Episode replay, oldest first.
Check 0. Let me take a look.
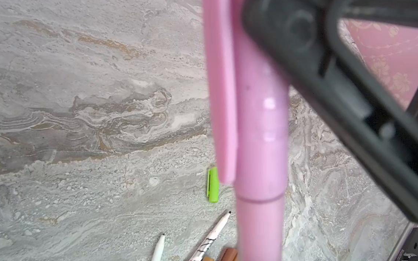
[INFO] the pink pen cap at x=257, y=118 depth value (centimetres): 5.1
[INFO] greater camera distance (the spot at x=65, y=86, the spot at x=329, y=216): spot at x=329, y=216
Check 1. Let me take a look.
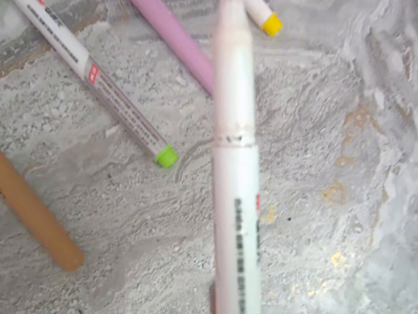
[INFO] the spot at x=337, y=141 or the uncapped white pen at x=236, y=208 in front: uncapped white pen at x=236, y=208
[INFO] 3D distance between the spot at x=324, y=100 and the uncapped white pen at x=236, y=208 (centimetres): 15.0
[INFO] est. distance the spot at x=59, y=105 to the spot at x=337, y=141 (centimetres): 14.6
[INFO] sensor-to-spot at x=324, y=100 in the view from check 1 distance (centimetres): 20.8
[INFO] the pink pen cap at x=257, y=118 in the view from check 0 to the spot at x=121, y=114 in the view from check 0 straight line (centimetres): 28.3
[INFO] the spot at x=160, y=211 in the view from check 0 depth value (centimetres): 29.0
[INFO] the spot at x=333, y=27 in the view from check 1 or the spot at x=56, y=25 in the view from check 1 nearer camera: spot at x=56, y=25 in the view from check 1
